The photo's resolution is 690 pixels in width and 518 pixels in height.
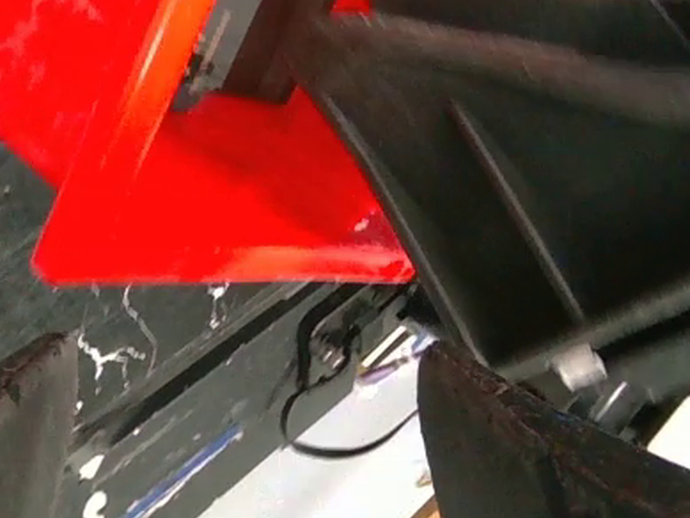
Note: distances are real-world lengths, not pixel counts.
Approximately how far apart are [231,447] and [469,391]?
315 mm

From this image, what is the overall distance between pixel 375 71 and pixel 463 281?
0.150ft

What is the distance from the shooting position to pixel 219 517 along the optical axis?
0.455 metres

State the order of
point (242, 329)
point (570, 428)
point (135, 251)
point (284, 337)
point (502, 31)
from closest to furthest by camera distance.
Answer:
point (570, 428) < point (135, 251) < point (502, 31) < point (242, 329) < point (284, 337)

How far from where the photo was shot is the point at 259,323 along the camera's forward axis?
1.176 ft

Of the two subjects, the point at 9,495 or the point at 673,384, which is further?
the point at 673,384

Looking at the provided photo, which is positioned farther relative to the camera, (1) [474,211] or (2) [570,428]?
(1) [474,211]

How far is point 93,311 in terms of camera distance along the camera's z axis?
25.7cm

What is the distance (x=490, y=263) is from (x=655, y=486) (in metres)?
0.081

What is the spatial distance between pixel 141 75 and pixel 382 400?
1.546ft

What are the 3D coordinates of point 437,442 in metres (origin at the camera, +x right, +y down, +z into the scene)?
(0.016, 0.032, 0.136)

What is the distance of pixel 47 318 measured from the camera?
240 mm

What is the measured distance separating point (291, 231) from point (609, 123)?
7.6 centimetres

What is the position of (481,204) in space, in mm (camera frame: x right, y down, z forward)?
(26, -11, 155)

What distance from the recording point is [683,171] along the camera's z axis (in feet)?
0.451

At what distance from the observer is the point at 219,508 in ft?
1.466

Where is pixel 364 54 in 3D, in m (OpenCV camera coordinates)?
(0.003, -0.040, 0.151)

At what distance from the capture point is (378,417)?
0.584 meters

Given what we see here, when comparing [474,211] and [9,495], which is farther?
[474,211]

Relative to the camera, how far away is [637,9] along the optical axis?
0.185 meters

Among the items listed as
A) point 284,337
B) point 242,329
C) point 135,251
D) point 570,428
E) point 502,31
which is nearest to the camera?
point 570,428

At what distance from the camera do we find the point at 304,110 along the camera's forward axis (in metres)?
0.262

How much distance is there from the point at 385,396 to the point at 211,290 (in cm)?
27.9
